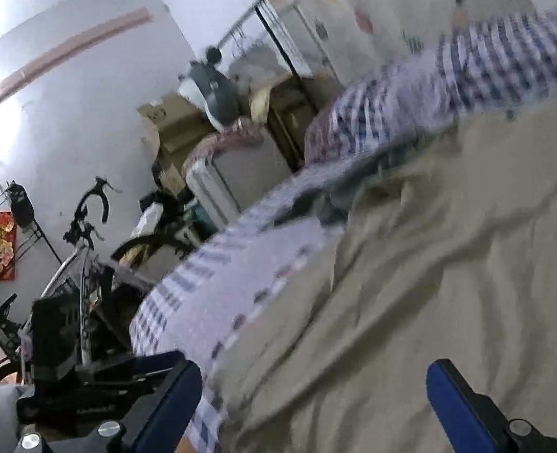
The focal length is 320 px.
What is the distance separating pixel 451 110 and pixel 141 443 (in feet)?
3.024

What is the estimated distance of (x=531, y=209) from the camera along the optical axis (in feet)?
0.791

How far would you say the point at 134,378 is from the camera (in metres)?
0.213

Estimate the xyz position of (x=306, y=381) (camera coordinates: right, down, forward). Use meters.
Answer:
(0.020, 0.120, 0.225)

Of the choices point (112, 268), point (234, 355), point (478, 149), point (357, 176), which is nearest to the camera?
point (234, 355)

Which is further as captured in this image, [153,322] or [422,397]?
[153,322]

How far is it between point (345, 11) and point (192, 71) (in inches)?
36.64

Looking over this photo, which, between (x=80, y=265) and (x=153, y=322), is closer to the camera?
(x=153, y=322)

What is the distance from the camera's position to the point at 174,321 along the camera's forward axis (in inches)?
21.77

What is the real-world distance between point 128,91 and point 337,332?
231.2 cm

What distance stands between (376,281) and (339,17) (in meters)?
1.513

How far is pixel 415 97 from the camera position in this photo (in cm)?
80.5

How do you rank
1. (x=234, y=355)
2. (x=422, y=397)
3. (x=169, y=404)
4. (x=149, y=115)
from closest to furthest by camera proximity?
1. (x=169, y=404)
2. (x=422, y=397)
3. (x=234, y=355)
4. (x=149, y=115)

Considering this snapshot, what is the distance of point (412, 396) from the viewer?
0.543ft

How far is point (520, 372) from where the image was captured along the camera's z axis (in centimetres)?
12.3

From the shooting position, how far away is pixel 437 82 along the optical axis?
73.3 centimetres

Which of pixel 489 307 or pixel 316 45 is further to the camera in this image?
pixel 316 45

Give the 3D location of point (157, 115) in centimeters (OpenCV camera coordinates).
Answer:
(-71.3, -66.4, 167.8)

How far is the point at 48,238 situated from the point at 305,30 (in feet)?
6.355

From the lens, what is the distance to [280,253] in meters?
0.511

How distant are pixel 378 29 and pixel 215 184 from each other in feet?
3.425

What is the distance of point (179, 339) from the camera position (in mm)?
486

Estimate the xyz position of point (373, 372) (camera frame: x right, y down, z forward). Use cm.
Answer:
(6.7, 10.3, 20.0)
